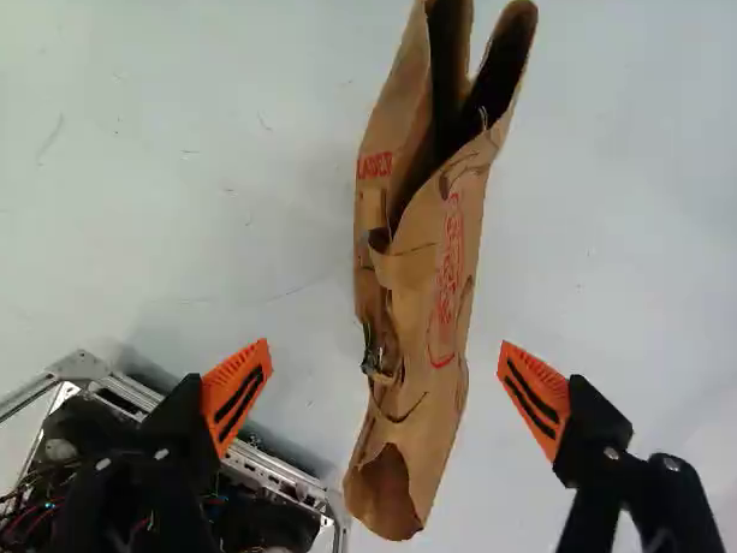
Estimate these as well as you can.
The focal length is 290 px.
What depth would a depth sensor at the camera report for point (633, 273) (cm)?
Answer: ~48.1cm
How far from the camera would you say point (468, 504) is (cm)?
Answer: ~64.8cm
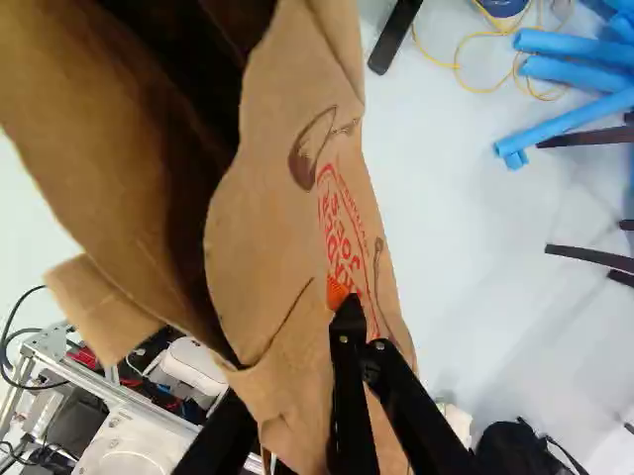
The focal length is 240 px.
What depth would a depth sensor at the camera report for point (475, 93) (cm)?
Answer: ~80.9cm
How far from the camera would you say point (589, 210) is (cm)?
Answer: ~94.7cm
